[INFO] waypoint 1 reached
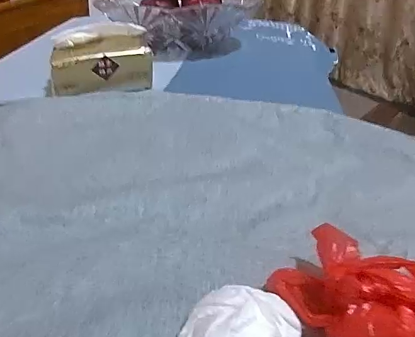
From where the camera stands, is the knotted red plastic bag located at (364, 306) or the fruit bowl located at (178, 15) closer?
the knotted red plastic bag
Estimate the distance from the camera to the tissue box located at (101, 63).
42.1 cm
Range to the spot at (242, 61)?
58.8 cm
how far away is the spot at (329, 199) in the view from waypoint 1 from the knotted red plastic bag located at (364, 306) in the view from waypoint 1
13.3 cm
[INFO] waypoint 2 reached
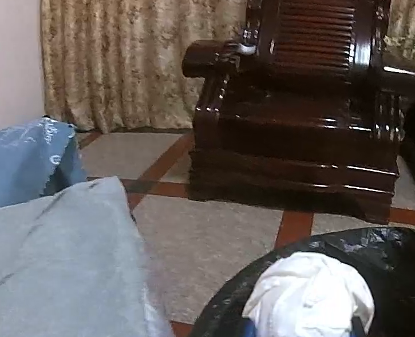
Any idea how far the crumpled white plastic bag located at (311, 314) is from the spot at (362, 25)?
176.8 cm
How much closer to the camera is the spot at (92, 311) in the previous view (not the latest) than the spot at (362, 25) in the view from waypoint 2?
134.1 cm
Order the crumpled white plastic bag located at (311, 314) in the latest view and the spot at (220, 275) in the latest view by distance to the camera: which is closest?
the crumpled white plastic bag located at (311, 314) in the latest view
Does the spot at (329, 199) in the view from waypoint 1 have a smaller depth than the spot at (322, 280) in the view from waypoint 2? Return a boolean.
false
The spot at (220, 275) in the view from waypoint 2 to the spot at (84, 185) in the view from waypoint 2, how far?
64.2 cm
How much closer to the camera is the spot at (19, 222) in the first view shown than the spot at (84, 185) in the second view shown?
29.1 cm
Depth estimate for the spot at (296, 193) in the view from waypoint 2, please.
145.8 cm
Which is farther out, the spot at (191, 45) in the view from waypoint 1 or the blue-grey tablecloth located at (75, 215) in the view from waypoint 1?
the spot at (191, 45) in the view from waypoint 1
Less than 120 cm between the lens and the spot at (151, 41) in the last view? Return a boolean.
false
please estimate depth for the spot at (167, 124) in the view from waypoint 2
235.0 cm
